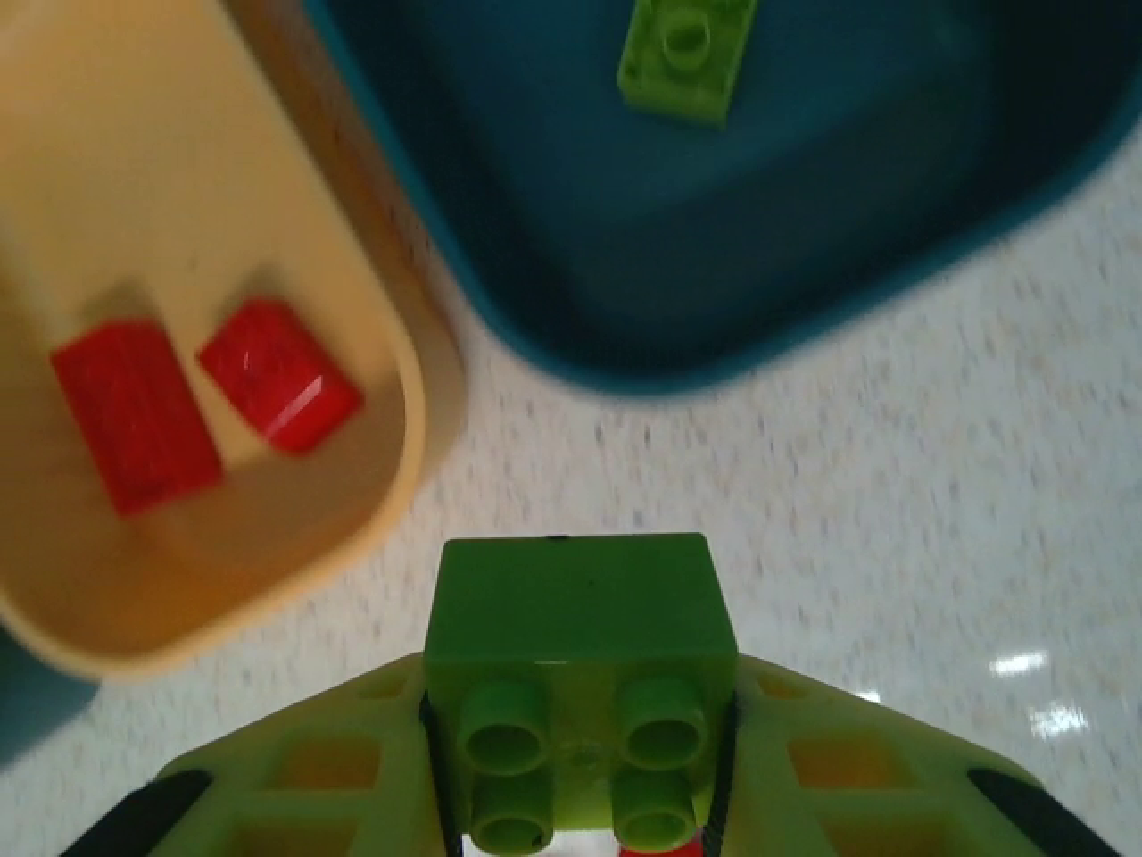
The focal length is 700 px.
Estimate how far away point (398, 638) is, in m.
0.26
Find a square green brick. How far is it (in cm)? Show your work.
Location: (684, 52)
Edge pixels: (628, 37), (739, 65)
Size in the image = √((739 − 628)² + (65 − 37)²) = 114 px
True size ≈ 3.2 cm
Depth = focal length × true size ÷ size in the image = 700 × 3.2 ÷ 114 = 19.6 cm
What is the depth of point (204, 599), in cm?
24.5
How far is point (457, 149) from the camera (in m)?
0.21
